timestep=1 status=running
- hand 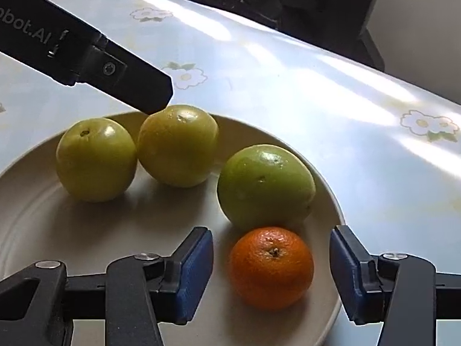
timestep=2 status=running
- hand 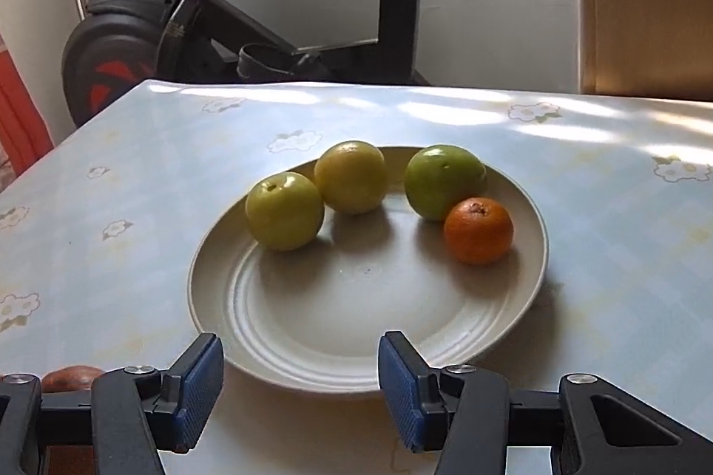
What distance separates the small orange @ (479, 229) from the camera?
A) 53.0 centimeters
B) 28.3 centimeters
B
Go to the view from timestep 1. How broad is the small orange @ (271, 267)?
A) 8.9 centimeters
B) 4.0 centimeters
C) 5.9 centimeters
B
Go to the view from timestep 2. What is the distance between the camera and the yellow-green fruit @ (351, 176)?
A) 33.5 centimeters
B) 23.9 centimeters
A
